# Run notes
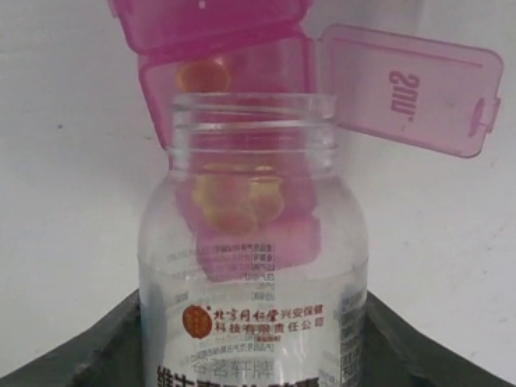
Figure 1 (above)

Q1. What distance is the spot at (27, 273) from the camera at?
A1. That's 191 millimeters.

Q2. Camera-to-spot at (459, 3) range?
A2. Around 148 millimeters.

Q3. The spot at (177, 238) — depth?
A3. The camera is 105 millimeters from the spot at (177, 238).

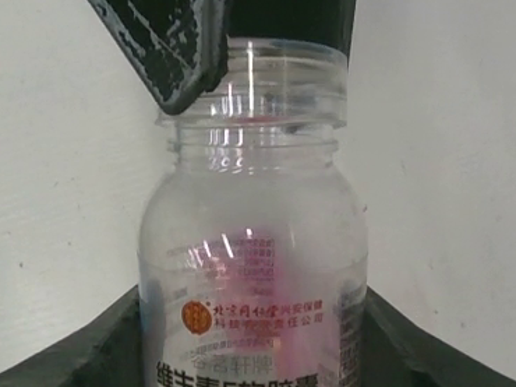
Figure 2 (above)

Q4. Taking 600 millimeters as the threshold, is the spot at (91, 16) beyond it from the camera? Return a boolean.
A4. false

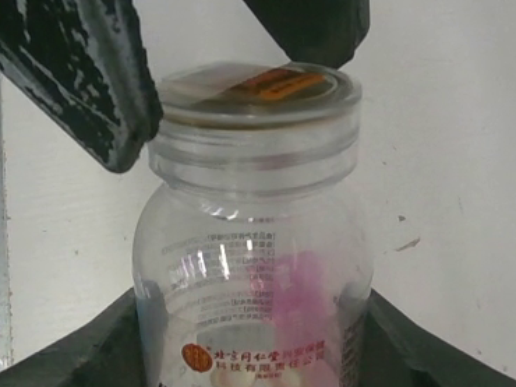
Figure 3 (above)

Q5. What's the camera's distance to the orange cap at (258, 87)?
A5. 96 millimeters, roughly.

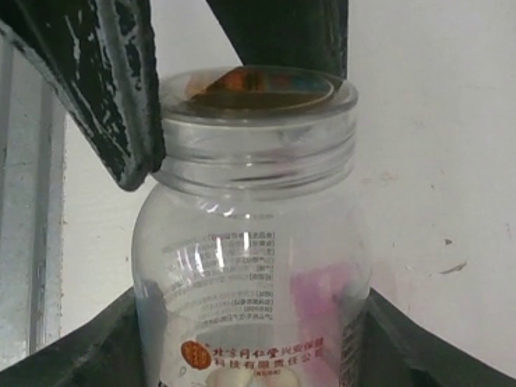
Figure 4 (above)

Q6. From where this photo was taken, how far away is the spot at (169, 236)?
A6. Roughly 95 millimeters.

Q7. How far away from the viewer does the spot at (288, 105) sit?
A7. The depth is 89 millimeters.

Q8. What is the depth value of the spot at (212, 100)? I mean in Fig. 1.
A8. Estimated at 104 millimeters.

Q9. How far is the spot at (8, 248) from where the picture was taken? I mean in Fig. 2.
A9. Depth: 305 millimeters.

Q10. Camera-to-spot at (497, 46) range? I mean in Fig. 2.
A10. The spot at (497, 46) sits about 341 millimeters away.

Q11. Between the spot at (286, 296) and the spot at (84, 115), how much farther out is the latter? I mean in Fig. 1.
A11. 48 millimeters.

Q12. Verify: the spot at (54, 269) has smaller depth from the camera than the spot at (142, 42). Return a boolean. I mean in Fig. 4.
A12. false

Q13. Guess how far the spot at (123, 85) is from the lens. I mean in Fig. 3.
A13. It's roughly 71 millimeters from the lens.

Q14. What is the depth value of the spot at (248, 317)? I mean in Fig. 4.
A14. The spot at (248, 317) sits about 95 millimeters away.

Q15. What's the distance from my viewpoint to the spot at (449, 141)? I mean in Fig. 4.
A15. Its depth is about 339 millimeters.

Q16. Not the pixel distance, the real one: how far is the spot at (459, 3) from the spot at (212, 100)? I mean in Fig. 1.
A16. It comes to 83 millimeters.

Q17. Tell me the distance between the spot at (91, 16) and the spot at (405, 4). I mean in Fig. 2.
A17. About 195 millimeters, straight-line.

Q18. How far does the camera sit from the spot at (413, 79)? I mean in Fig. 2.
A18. Around 334 millimeters.

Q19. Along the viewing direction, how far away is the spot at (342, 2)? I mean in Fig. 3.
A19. Roughly 105 millimeters from the viewpoint.

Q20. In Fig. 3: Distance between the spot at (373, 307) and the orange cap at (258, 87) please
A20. That's roughly 57 millimeters.

